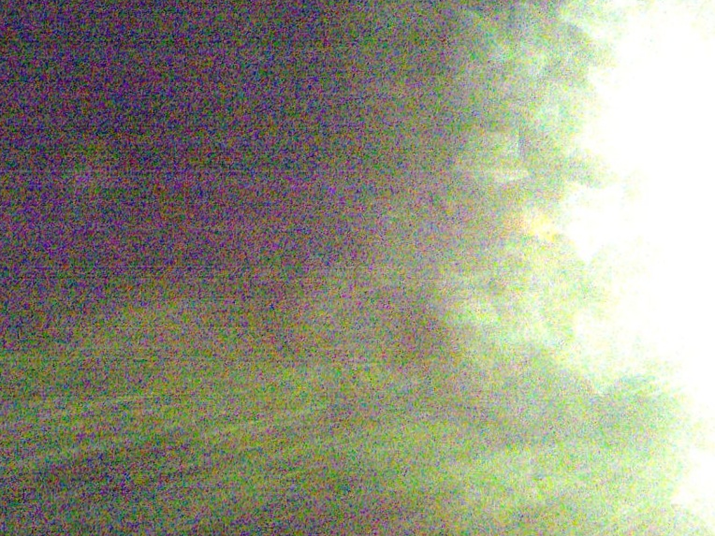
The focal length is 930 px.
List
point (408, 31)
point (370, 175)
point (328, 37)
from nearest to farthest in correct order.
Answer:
point (370, 175) → point (328, 37) → point (408, 31)

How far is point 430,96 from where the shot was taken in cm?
862

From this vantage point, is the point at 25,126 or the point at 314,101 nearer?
the point at 25,126

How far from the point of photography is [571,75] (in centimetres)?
1181

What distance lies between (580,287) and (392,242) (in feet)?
7.25

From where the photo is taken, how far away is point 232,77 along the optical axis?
755 cm

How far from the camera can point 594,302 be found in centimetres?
841

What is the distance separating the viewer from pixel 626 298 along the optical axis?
886 cm

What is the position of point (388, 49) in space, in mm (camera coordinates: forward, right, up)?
(9593, 315, 2141)

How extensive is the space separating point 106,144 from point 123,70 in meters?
1.20

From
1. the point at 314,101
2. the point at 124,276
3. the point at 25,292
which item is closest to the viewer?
the point at 25,292

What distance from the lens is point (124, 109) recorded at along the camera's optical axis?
6236 millimetres

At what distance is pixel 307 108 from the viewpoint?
24.4ft

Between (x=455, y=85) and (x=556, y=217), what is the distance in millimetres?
1572

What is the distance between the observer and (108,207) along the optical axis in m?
5.32

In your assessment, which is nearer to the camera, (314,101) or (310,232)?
(310,232)

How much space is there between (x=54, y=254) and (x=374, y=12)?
5546 millimetres

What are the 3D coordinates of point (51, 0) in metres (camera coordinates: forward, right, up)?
(6.54, -2.26, 1.92)

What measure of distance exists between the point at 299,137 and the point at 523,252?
2246mm

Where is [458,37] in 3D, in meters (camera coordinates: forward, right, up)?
(10.03, 1.03, 2.33)

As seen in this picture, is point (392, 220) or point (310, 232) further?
point (392, 220)

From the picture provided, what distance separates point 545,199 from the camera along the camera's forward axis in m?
9.25

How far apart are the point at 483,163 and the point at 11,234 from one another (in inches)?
187
